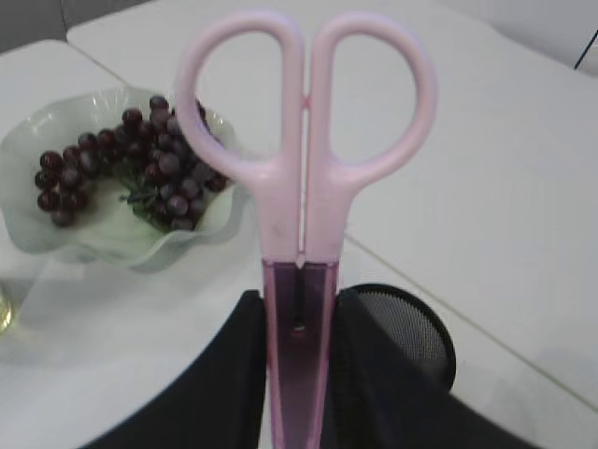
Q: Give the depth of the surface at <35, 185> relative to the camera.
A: 42.7 cm
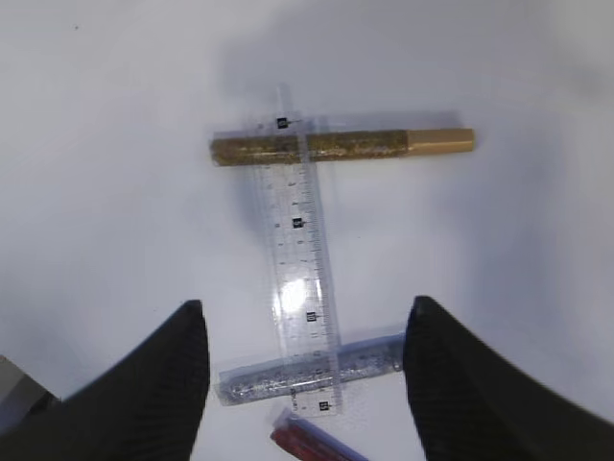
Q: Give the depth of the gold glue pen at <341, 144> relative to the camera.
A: 23.2 cm
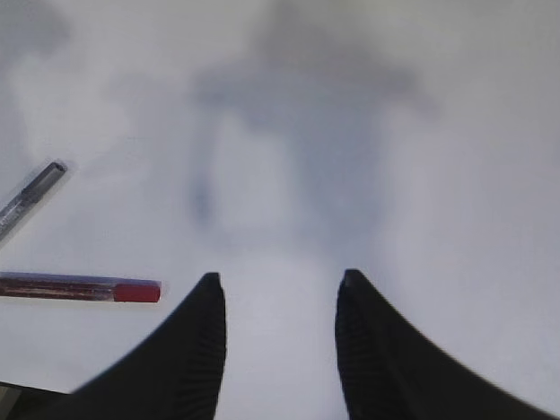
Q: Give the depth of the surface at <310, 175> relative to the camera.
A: 35.0 cm
